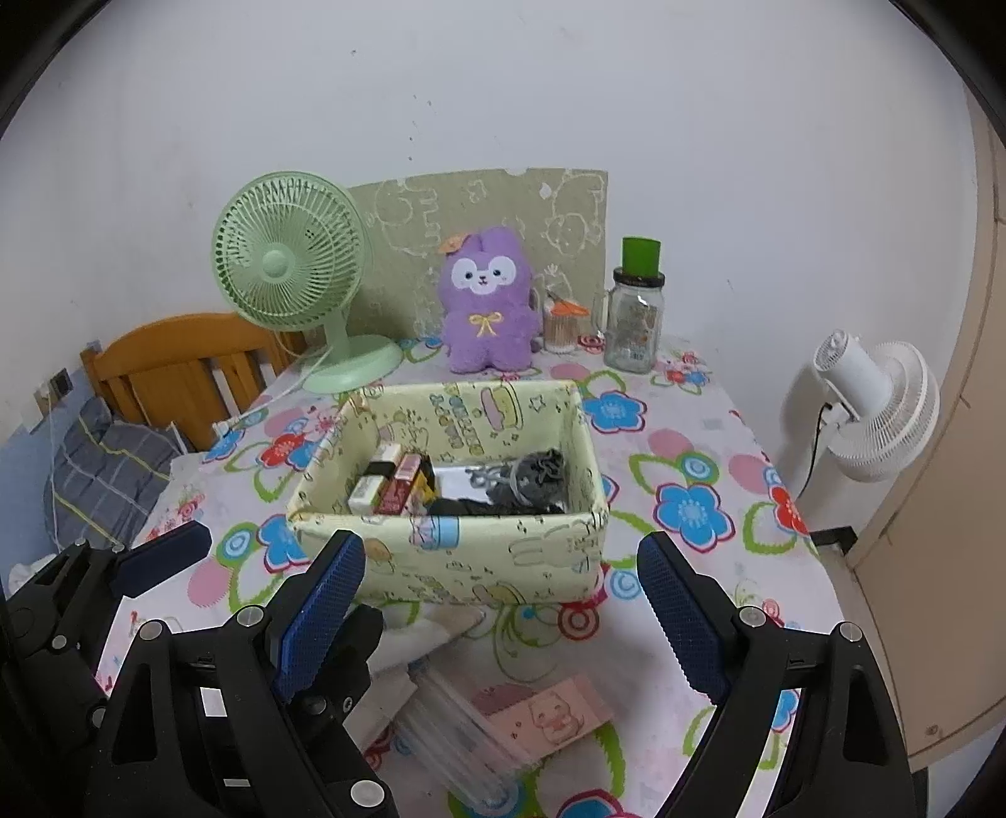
When the green desk fan at pixel x=290, y=271 is moved to the purple plush toy at pixel x=487, y=302, does it go right or left in the photo?
(a) left
(b) right
b
With respect to the camera, is the pale yellow fabric box at pixel x=503, y=560 moved farther or closer when it's brought to the green desk fan at pixel x=290, y=271?
(a) farther
(b) closer
a
To reach the green lid at pixel x=641, y=257, which is stationary, would the grey drawstring pouch at pixel x=534, y=472 move closer to the camera or farther from the camera?
(a) closer
(b) farther
b
hey, quick one: if someone slid the purple plush toy at pixel x=487, y=302 over to the pale yellow fabric box at pixel x=503, y=560, would it be getting closer to the camera or farther from it?
(a) farther
(b) closer
b
Could you check if the green desk fan at pixel x=290, y=271 is to the left or right of the green lid at pixel x=641, y=257 in this image?
(a) left
(b) right
a
quick one: does the green desk fan at pixel x=290, y=271 move right or left to get to the grey drawstring pouch at pixel x=534, y=472?
(a) right
(b) left
a
I'm curious, is the purple plush toy at pixel x=487, y=302 narrower than 0.056m?
(a) No
(b) Yes
a
